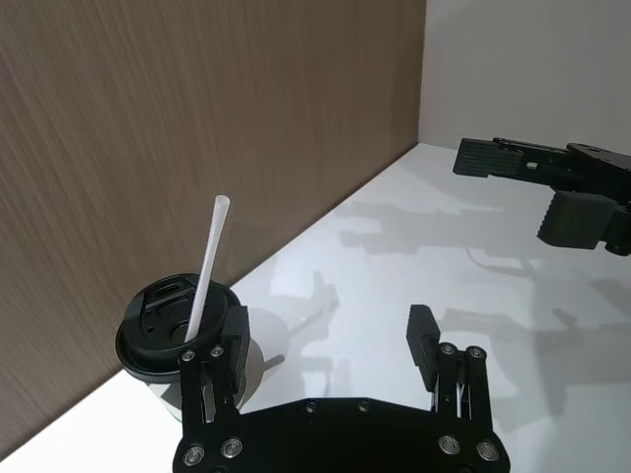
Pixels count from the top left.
From the viewpoint of this photo, the domed lid at (x=162, y=323) is 10.4 inches away.
Pixel (x=304, y=423) has a depth from the camera of 5.0 inches.
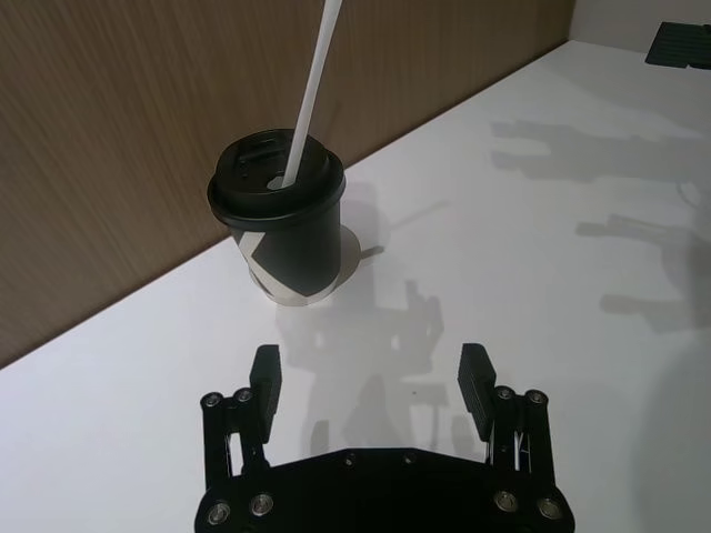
From the viewpoint of this photo, the cup at (x=282, y=239) is 10.7 inches away.
Pixel (x=617, y=383) has a depth from the camera of 10.4 inches.
